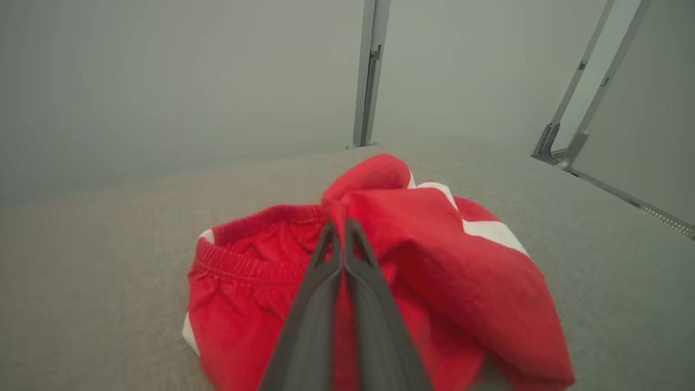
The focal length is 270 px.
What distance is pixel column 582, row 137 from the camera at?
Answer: Pixel column 582, row 137 sits about 102.0cm away.
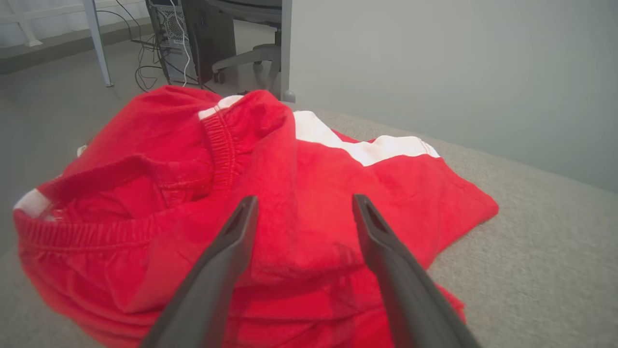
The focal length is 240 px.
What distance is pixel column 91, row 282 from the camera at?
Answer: Pixel column 91, row 282 sits about 11.9cm away.
